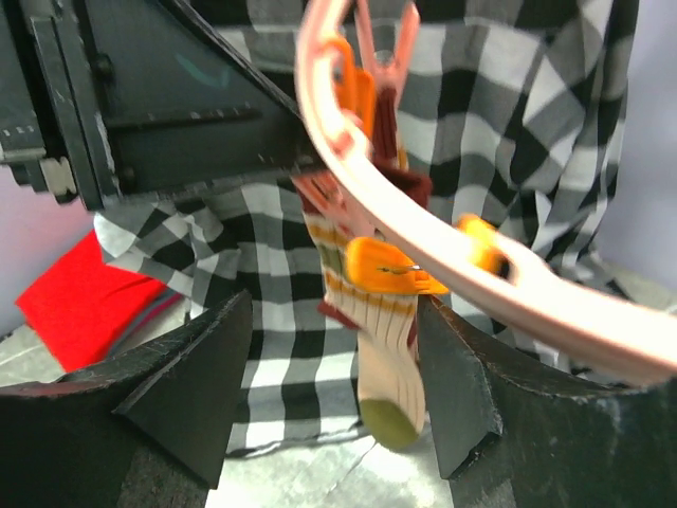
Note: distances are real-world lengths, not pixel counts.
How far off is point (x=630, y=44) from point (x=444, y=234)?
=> 0.309 meters
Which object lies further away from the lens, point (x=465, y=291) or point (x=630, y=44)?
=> Point (x=630, y=44)
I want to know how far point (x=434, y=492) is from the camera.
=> 0.369 meters
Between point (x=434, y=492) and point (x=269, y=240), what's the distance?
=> 0.295 meters
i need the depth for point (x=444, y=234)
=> 0.103 meters
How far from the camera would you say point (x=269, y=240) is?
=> 0.461 meters
